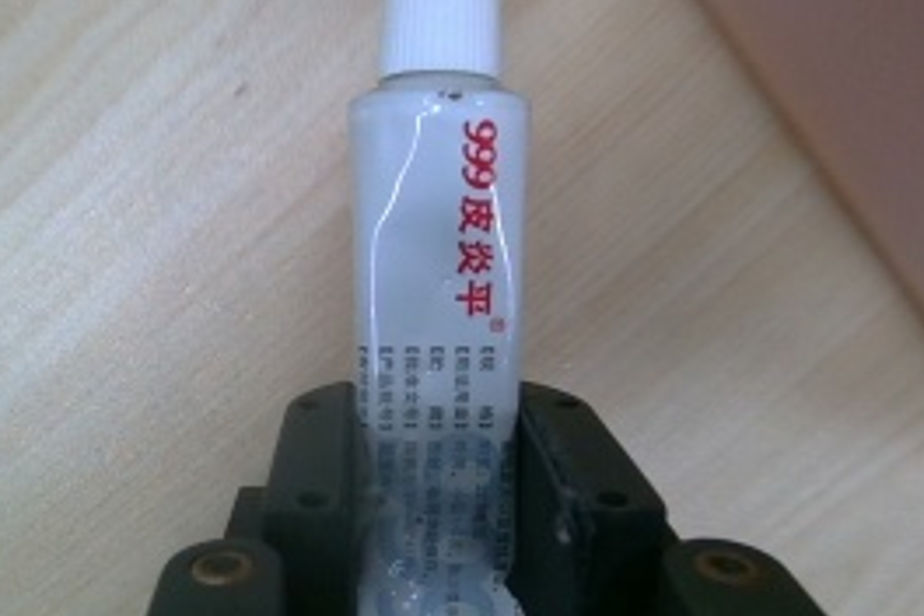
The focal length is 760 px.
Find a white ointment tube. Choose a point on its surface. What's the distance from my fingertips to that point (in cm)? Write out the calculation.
Where the fingertips would meet: at (425, 449), depth ≈ 11.4 cm
White ointment tube: at (442, 295), depth ≈ 9.3 cm
Ahead = object depth − fingertip depth = 9.3 − 11.4 = -2.1 cm
Right of the fingertips ≈ 0.0 cm
Down from the fingertips ≈ -2.0 cm
Total distance = √(ahead² + right² + down²) = √((-2.1)² + 0.0² + (-2.0)²) = 2.9 cm
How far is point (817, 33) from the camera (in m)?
0.111
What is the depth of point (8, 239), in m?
0.124
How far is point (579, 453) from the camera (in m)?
0.086
